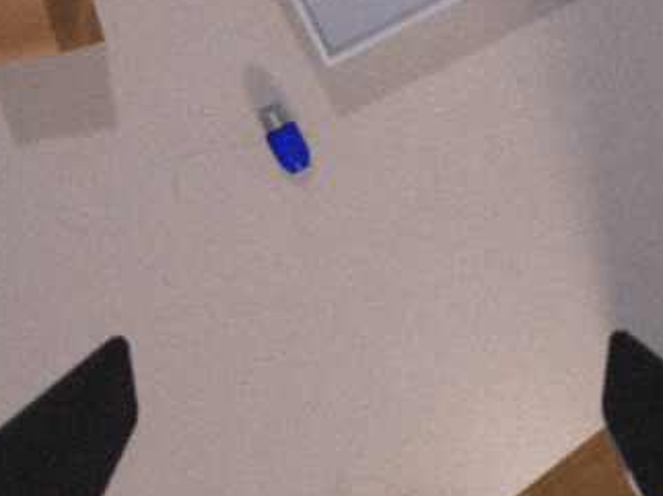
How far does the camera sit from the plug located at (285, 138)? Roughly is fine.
34 centimeters
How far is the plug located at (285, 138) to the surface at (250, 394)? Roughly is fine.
19 centimeters
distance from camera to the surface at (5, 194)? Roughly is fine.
38 centimeters
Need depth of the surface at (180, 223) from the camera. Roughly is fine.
39 centimeters
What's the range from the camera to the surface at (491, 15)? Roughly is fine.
33 centimeters
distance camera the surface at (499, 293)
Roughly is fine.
40 centimeters
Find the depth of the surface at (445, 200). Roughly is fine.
38 centimeters
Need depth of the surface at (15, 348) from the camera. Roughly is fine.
42 centimeters
